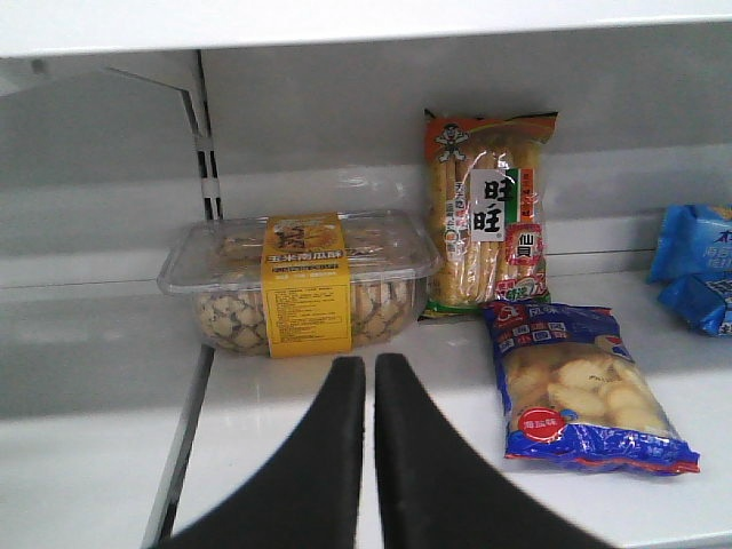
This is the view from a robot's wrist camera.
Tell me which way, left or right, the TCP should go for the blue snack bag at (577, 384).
Right.

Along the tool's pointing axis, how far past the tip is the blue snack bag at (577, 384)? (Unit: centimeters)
24.8cm.

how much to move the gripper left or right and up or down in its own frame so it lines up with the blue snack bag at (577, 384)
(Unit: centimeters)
Right: 15.4cm / down: 16.3cm.

